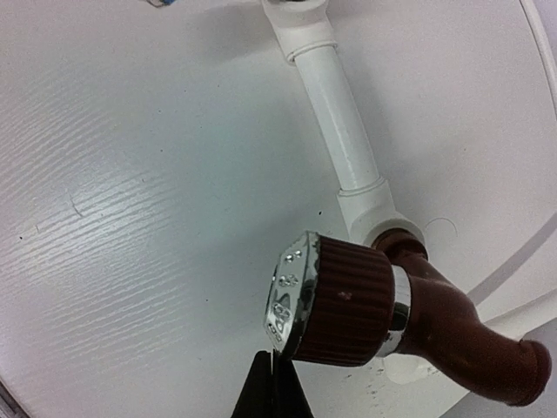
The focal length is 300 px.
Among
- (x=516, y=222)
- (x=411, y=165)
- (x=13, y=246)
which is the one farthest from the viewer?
(x=516, y=222)

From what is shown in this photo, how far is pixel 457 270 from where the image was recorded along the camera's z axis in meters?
0.24

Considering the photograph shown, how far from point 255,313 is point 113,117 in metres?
0.15

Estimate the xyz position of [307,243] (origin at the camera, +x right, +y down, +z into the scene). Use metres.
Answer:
(0.010, 0.009, 0.083)

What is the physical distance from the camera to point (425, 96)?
0.684 ft

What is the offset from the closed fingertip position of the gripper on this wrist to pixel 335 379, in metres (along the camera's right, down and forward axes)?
(0.050, 0.088, 0.122)

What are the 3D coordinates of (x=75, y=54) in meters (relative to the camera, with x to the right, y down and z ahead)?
(-0.124, -0.097, 0.143)

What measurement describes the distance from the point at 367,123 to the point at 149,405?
0.26m

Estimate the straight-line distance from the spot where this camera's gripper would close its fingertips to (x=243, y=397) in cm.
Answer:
2.9

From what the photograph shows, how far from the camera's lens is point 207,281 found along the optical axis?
0.594 feet

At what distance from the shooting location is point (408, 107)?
0.672 feet

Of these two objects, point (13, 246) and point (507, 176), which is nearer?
point (13, 246)

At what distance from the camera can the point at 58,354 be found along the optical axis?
0.520 feet

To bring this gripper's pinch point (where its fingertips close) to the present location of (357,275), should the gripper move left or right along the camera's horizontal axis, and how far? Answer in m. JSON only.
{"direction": "right", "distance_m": 0.021}

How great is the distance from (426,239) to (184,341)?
0.20m

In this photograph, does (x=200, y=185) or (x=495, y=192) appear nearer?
(x=200, y=185)

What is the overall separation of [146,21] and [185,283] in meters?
0.17

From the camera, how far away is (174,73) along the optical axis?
162mm

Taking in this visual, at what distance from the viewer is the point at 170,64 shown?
16.0 centimetres

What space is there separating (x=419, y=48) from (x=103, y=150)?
0.814 feet

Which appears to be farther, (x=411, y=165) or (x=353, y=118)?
(x=411, y=165)

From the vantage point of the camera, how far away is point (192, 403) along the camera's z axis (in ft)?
0.61

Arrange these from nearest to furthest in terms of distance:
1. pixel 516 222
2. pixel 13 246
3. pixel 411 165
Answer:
pixel 13 246, pixel 411 165, pixel 516 222

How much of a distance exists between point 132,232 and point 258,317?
9.8cm

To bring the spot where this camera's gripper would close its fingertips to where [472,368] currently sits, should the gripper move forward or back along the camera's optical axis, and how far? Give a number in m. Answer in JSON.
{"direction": "back", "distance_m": 0.028}

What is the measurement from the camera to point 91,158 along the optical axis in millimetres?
155

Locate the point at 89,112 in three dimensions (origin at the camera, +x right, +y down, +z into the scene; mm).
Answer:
(-110, -58, 151)
